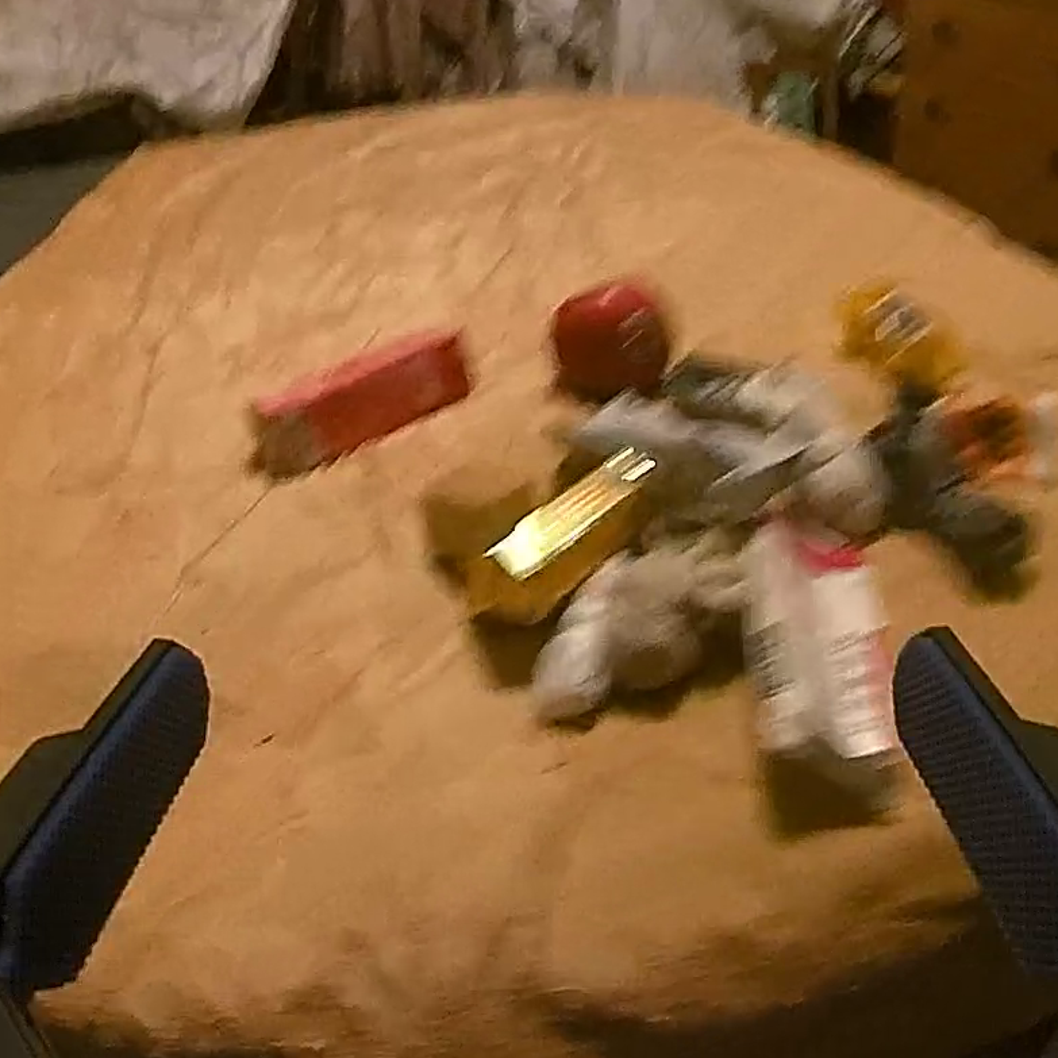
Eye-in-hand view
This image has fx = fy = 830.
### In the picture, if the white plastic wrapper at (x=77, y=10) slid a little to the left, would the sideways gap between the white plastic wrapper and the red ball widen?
yes

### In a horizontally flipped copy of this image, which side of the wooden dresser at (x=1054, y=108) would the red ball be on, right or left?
right

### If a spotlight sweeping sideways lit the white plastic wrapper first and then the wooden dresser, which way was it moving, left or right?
right

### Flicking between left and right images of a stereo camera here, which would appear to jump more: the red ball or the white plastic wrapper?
the red ball

